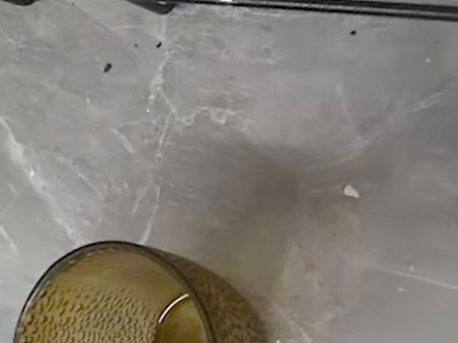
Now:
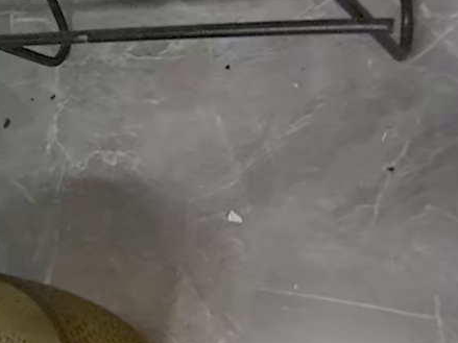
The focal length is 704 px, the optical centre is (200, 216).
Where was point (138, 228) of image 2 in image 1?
[246, 192]
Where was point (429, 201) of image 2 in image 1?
out of view
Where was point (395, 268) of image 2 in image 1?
out of view
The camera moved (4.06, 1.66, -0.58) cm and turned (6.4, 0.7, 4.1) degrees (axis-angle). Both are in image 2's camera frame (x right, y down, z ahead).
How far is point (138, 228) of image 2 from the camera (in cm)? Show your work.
In image 1: (246, 192)
Lens distortion: small
Without the rotation = (246, 192) rotated by (-6.4, -0.7, -4.1) degrees = (238, 268)
Parallax in x = 238 - 138 = 100 px
Pixels from centre = 238 - 200 = 38 px
Depth = (focal length * move right - pixels from centre * move ahead) / parallax = (704 * 4.06 - 38 * (-0.58)) / 100 = (2858.24 - (-22.04)) / 100 = 2880.28 / 100 = 28.8 cm
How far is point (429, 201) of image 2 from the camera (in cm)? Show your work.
In image 1: out of view, so can't triangulate
Estimated depth: about 24.3 cm
